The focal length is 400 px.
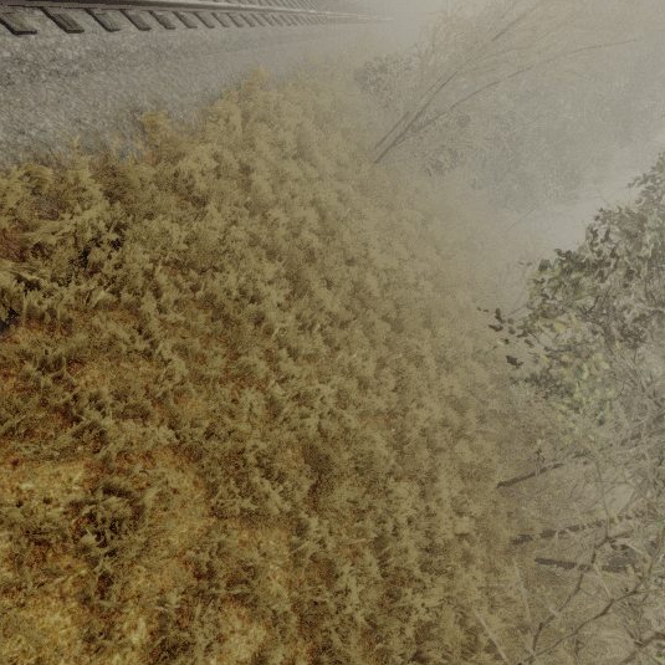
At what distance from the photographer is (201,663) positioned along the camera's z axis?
9.88 ft

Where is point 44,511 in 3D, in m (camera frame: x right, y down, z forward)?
(-2.57, 1.60, 3.38)

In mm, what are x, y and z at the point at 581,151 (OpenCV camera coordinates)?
(15292, -11121, 25699)

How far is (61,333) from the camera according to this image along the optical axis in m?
4.32

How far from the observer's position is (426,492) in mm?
6973

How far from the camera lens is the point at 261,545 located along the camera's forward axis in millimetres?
4577

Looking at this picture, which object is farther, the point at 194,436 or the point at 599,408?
the point at 599,408

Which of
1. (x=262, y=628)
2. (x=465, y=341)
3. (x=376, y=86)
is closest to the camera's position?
(x=262, y=628)

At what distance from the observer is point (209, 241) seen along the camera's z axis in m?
6.09

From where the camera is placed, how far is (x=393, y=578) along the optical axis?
5.55m

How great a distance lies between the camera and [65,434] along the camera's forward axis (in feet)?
11.7

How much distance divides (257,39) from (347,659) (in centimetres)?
1510

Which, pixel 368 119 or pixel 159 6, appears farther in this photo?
pixel 368 119

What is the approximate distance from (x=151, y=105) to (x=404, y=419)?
723 centimetres

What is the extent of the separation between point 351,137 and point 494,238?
11.3m

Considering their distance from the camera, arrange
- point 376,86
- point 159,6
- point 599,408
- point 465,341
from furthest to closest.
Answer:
point 376,86
point 465,341
point 159,6
point 599,408

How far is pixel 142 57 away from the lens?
7.40 metres

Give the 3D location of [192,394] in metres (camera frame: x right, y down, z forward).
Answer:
(-1.78, 0.79, 4.93)

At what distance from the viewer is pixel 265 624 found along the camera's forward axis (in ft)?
13.5

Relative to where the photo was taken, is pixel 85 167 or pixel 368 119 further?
pixel 368 119

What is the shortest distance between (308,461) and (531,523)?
5.47 m

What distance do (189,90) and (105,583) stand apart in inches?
340

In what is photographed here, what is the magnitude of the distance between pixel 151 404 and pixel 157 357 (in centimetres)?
65
